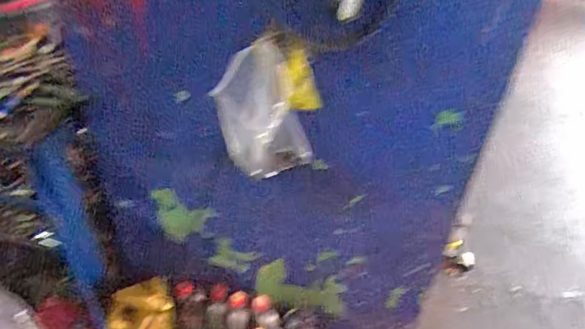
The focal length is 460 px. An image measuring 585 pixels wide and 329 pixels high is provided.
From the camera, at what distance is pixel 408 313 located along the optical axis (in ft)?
4.777

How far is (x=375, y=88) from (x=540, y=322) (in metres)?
1.273

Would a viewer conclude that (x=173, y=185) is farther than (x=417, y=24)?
Yes

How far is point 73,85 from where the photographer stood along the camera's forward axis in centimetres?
114.0

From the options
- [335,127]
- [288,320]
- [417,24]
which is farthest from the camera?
[288,320]

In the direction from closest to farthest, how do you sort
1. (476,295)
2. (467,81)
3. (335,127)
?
1. (467,81)
2. (335,127)
3. (476,295)

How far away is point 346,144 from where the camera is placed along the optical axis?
111.2 centimetres

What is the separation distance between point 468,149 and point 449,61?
0.248 meters

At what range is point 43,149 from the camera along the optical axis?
118.1 centimetres

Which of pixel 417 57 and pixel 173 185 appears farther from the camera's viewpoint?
pixel 173 185

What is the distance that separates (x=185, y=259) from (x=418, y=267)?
0.703 metres

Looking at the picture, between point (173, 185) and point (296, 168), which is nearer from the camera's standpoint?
point (296, 168)

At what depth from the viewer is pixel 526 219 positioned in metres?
2.062

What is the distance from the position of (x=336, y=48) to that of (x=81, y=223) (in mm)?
1016

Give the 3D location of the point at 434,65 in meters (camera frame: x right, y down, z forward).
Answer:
(0.276, -0.192, 0.919)

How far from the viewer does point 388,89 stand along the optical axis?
38.03 inches

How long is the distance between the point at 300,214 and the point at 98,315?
0.733m

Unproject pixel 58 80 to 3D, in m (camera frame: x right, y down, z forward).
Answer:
(-0.583, -0.208, 1.135)

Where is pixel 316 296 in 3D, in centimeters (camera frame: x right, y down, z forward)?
(7.6, 42.0, 147.0)

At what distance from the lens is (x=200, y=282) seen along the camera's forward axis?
1.462 meters

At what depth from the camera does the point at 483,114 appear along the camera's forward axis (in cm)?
100.1

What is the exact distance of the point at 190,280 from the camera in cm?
145.6

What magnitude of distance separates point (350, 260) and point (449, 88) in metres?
0.631
